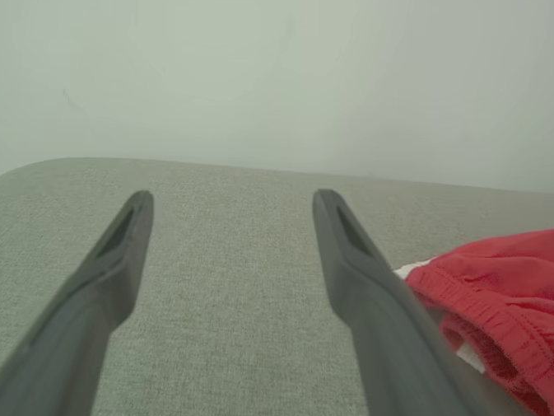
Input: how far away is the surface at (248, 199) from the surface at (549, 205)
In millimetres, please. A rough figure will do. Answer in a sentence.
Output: That's roughly 311 mm.
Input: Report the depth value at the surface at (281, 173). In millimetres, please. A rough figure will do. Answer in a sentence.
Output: It's 446 mm away.
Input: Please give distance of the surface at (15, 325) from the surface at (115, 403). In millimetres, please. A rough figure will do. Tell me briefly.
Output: Close to 91 mm.
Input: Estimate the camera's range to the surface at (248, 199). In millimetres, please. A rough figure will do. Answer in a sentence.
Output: The depth is 381 mm.
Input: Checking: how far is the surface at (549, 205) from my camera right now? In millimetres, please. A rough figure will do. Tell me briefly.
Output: 438 mm from the camera.
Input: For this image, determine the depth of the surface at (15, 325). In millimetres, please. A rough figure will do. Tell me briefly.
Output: 234 mm, roughly.
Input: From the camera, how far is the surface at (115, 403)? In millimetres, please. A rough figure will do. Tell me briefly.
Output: Estimated at 202 mm.
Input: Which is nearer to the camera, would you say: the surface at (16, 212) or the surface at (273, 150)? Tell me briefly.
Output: Should be the surface at (16, 212).
